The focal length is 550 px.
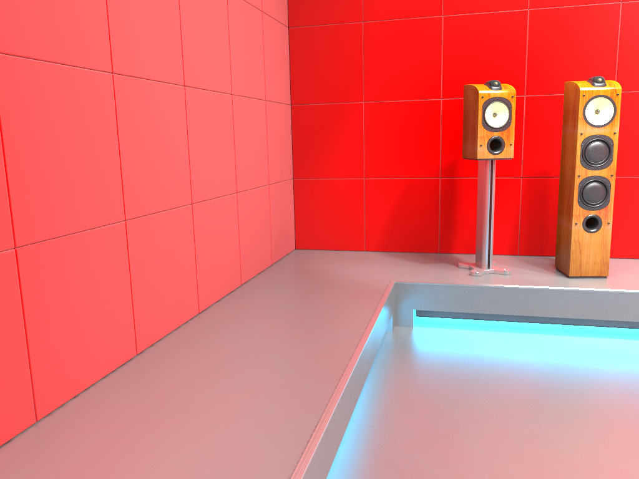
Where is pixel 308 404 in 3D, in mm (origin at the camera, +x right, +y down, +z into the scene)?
(-32, 485, 1627)

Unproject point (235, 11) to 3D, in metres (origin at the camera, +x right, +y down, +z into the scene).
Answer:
(-0.43, -1.16, 2.83)

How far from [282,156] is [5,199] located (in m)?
2.30

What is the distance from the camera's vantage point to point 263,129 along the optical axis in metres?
3.26

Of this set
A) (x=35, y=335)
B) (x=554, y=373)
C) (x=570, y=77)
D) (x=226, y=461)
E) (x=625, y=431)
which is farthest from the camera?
(x=570, y=77)

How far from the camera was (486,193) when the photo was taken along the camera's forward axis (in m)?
3.05

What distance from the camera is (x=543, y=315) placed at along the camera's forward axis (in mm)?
2819

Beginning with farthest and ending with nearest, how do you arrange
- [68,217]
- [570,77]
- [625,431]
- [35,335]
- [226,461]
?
[570,77] > [625,431] > [68,217] > [35,335] > [226,461]

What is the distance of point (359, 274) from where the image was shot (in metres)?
3.18

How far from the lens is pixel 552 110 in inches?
132

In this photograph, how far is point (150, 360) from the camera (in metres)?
1.99

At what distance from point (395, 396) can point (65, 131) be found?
153 cm

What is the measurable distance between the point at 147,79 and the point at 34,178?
70 cm

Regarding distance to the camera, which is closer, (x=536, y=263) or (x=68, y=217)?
(x=68, y=217)

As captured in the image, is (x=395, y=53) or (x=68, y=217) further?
(x=395, y=53)

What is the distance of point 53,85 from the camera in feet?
5.21

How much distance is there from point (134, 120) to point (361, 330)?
118cm

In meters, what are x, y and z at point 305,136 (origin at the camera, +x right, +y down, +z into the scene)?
(-0.10, -0.70, 3.77)

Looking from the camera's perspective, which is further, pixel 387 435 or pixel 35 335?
pixel 387 435

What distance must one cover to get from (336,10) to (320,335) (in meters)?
2.31

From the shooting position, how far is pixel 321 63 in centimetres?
366

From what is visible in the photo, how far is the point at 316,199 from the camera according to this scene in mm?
3830

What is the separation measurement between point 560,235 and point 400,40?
1.55 metres
